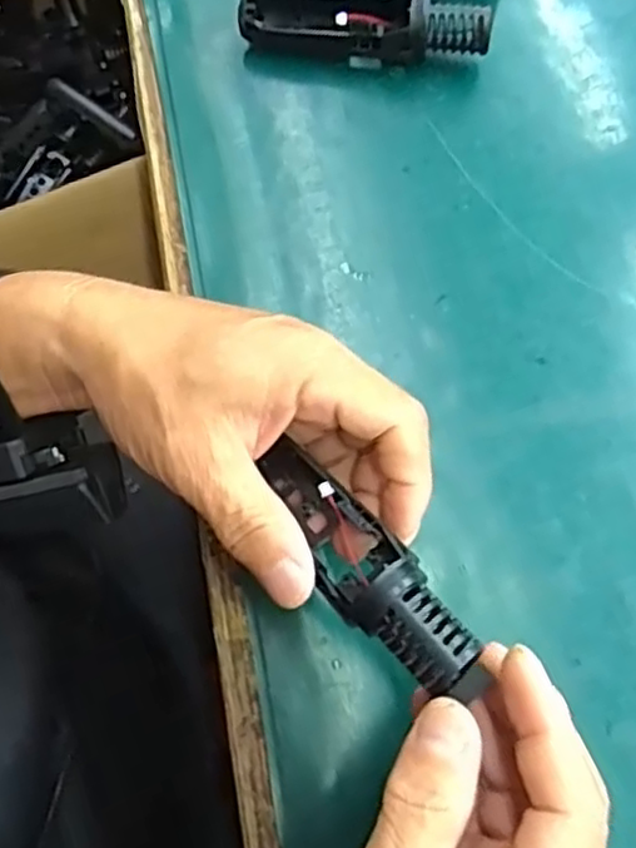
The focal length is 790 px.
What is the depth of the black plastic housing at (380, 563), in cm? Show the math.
Edge pixels: (258, 461), (486, 690)
True size ≈ 11.4 cm
Size in the image = √((486 − 258)² + (690 − 461)²) = 323 px
Depth = focal length × true size ÷ size in the image = 790 × 11.4 ÷ 323 = 27.9 cm
